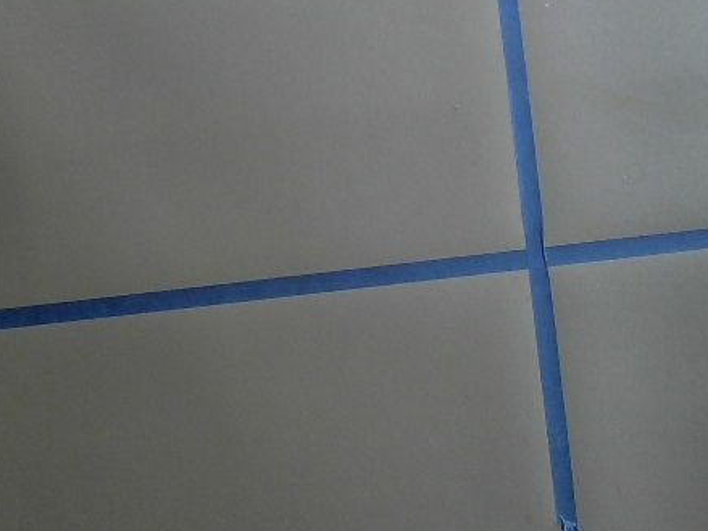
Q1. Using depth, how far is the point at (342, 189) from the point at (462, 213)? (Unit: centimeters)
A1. 6.0 cm

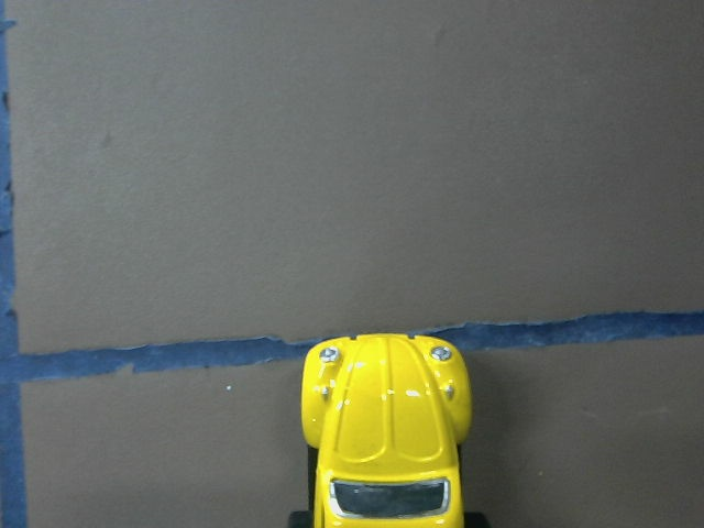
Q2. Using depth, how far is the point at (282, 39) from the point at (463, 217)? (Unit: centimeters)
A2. 9.1 cm

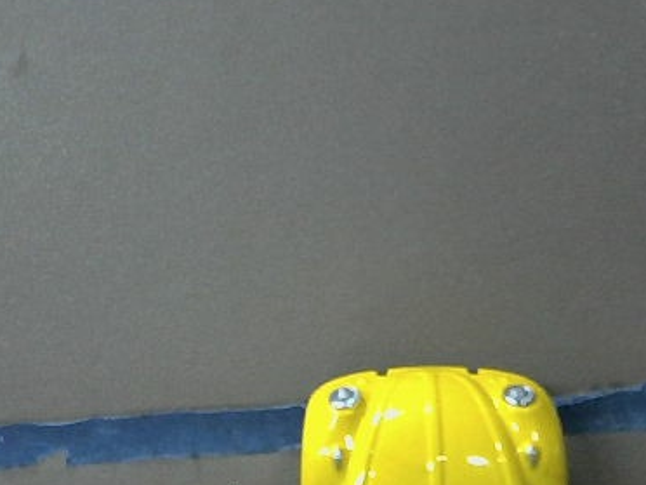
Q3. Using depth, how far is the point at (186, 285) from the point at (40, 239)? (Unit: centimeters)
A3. 3.2 cm

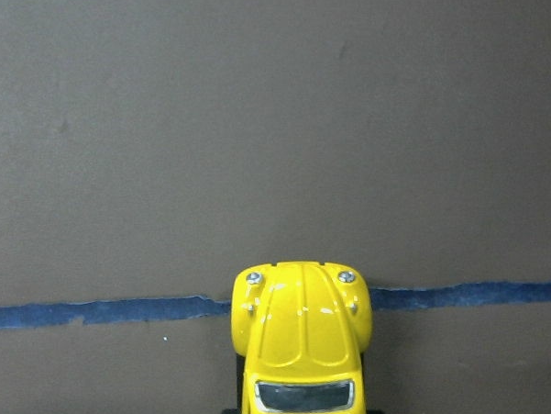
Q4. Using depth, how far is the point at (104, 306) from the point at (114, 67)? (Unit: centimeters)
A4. 10.2 cm

